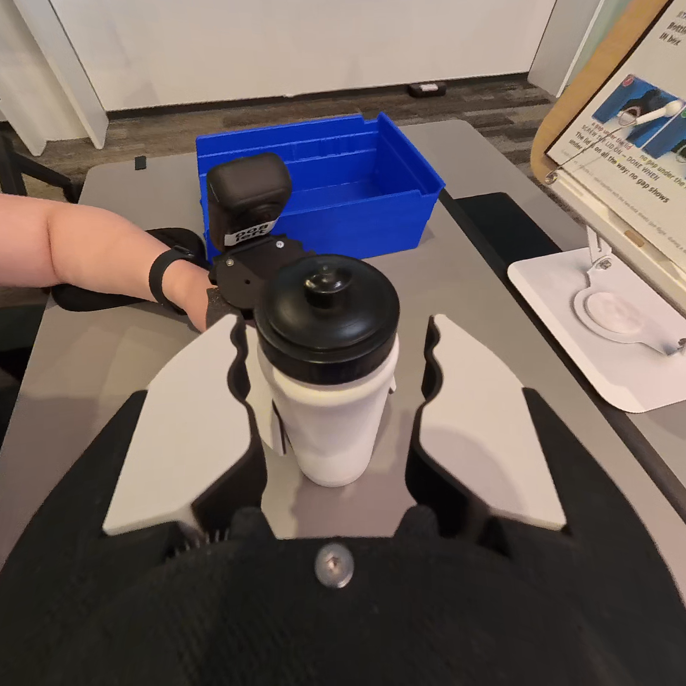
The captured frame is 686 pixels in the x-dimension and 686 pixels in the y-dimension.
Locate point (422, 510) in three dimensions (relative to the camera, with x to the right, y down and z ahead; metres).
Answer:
(0.014, 0.030, 0.062)

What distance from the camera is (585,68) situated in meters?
0.32

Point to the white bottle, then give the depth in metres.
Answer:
[329,421], 0.170 metres

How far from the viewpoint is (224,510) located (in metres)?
0.07

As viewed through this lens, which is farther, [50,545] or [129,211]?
[129,211]

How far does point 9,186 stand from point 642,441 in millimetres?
1805

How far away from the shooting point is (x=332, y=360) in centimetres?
13.2

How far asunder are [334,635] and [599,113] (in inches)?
17.34

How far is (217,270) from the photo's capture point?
23.8cm

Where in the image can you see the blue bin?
(320, 202)

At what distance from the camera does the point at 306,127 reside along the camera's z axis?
1.591ft

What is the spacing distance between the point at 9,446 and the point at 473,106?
3197 millimetres

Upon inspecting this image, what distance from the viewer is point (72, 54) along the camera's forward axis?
6.252 ft

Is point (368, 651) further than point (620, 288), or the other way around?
point (620, 288)

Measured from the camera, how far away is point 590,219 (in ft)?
0.98

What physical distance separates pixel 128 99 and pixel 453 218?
2.79 m

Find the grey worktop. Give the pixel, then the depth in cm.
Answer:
(437, 279), 44.7 cm

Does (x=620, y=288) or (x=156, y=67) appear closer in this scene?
(x=620, y=288)

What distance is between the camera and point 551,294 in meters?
0.43

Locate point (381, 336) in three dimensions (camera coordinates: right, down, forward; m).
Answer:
(0.016, -0.003, 0.137)

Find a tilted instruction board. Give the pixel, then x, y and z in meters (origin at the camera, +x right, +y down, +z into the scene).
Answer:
(651,108), at (0.258, -0.197, 0.275)
